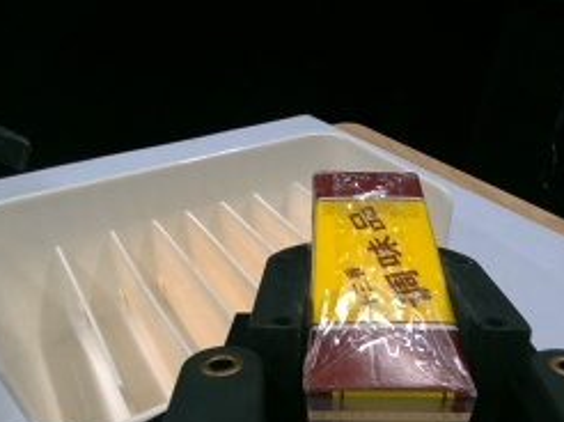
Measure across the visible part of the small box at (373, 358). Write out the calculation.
Real size ≈ 2.3 cm
Endpoints: (308, 358), (461, 358)
Size in pixels = 461 − 308 = 153 px
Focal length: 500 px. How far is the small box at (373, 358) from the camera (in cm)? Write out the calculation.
Depth = focal length × real size / size in pixels = 500 × 2.3 / 153 = 7.5 cm
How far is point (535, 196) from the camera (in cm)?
164.9
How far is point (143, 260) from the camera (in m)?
0.314
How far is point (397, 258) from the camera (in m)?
0.091
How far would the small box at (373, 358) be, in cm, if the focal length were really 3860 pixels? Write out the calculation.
Depth = focal length × real size / size in pixels = 3860 × 2.3 / 153 = 58.0 cm
